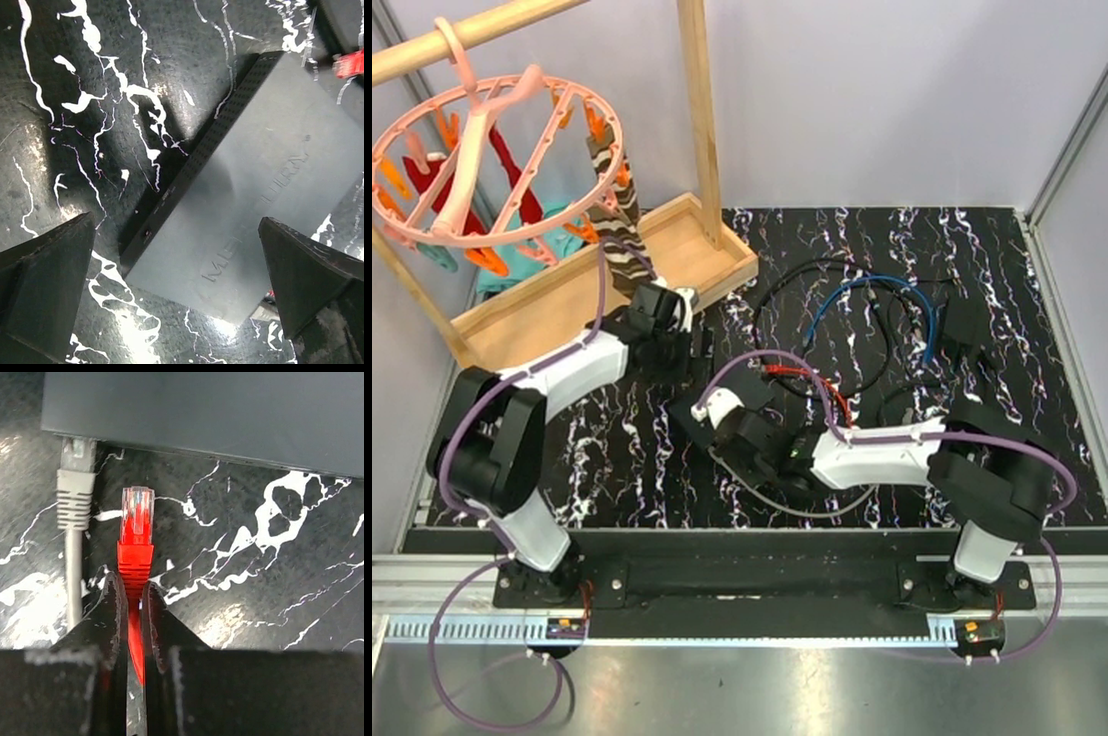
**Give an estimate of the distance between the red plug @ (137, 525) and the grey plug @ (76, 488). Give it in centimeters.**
about 2.6 cm

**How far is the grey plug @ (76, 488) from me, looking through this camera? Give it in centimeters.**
about 12.6 cm

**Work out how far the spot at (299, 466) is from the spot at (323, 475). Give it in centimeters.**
about 2.2 cm

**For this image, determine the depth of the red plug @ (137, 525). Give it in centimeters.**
about 13.3 cm

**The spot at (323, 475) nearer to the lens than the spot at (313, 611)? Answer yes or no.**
yes

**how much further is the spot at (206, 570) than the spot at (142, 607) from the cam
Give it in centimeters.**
about 3.7 cm

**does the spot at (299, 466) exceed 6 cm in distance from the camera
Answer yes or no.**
yes

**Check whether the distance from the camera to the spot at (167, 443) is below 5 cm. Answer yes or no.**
no

